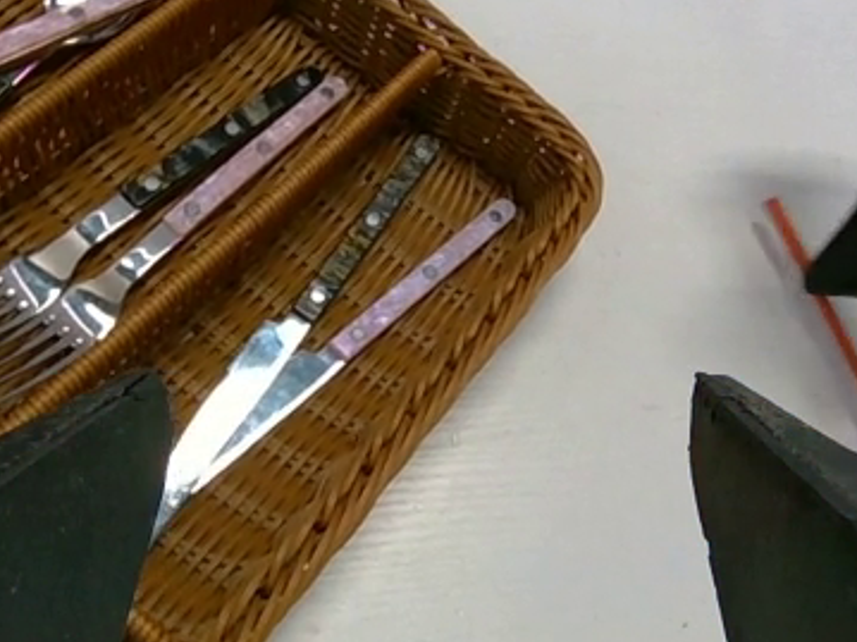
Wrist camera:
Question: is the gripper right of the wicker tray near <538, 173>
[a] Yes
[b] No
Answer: [b]

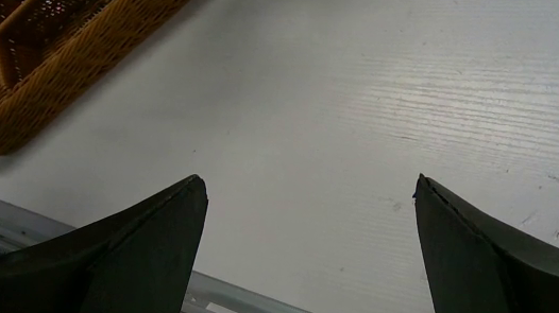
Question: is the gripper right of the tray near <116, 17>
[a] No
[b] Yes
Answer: [b]

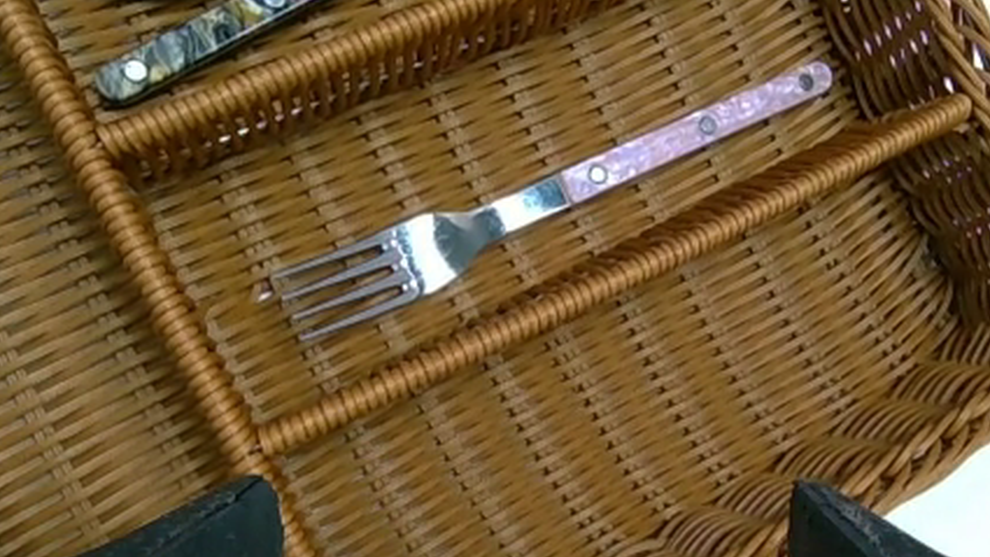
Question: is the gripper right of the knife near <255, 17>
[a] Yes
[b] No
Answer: [a]

